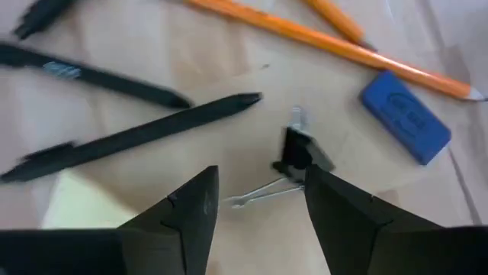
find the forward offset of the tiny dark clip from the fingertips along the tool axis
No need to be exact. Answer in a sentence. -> The gripper's remaining advance to be level with the tiny dark clip is 2 centimetres.
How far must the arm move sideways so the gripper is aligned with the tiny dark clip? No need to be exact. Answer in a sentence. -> In the left-right direction, the tiny dark clip is displaced from the claw by 2 centimetres to the right.
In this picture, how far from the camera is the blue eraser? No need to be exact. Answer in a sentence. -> From where the picture was taken, the blue eraser is about 13 centimetres away.
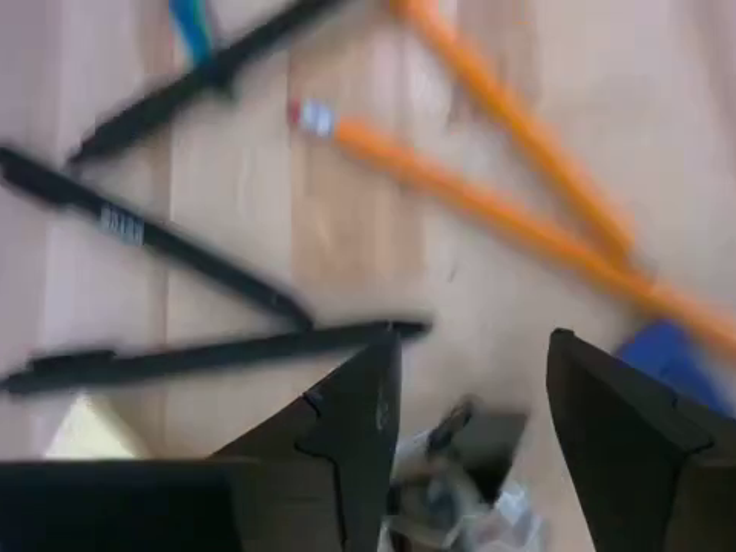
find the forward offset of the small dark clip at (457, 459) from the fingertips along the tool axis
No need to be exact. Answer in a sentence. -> The gripper's remaining advance to be level with the small dark clip at (457, 459) is 2 centimetres.
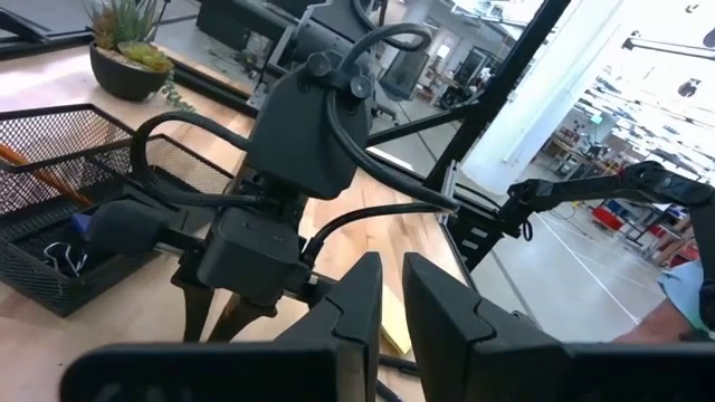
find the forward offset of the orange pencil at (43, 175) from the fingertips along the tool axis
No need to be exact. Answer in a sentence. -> The gripper's remaining advance to be level with the orange pencil at (43, 175) is 19 centimetres.
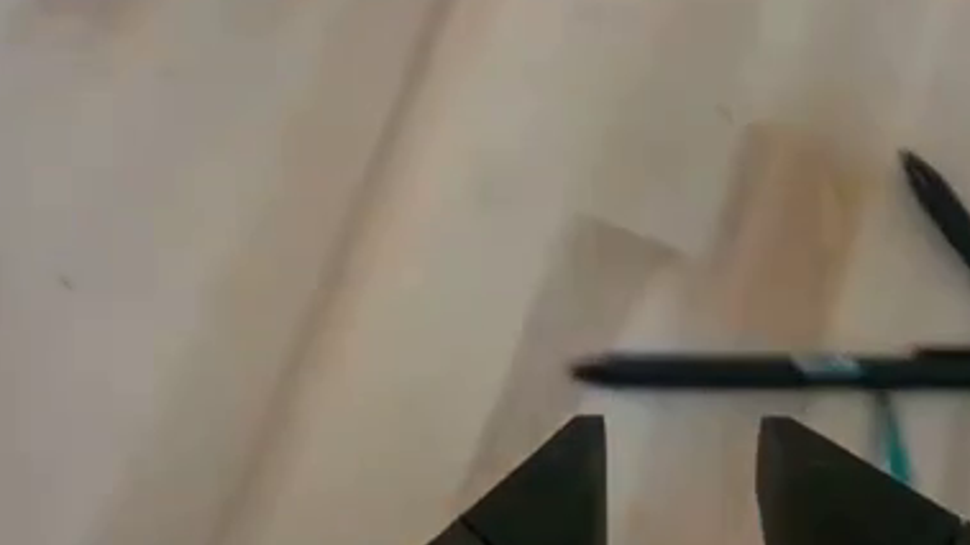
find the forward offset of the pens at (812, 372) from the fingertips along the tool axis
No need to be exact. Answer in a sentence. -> The gripper's remaining advance to be level with the pens at (812, 372) is 13 centimetres.
